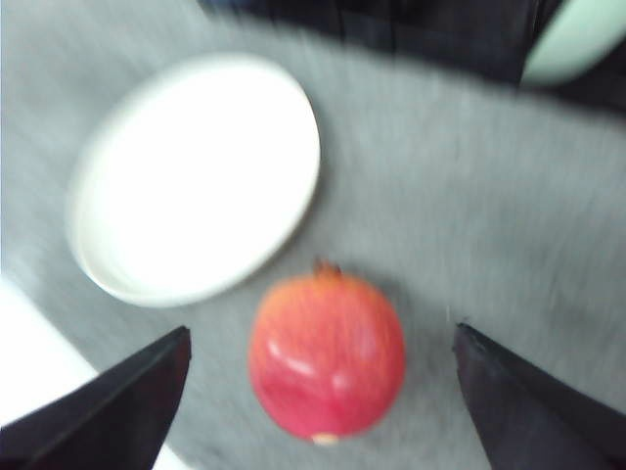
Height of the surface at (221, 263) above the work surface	0.0 inches.
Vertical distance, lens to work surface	10.0 inches.
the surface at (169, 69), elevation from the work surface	0.0 inches.
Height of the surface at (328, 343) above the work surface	2.8 inches.
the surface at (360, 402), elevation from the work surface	2.2 inches.
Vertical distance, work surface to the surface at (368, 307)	2.3 inches.
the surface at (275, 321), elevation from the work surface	2.8 inches.
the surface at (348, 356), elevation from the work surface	2.7 inches.
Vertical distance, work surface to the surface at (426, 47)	0.7 inches.
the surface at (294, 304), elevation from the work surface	2.7 inches.
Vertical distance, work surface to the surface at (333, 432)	2.1 inches.
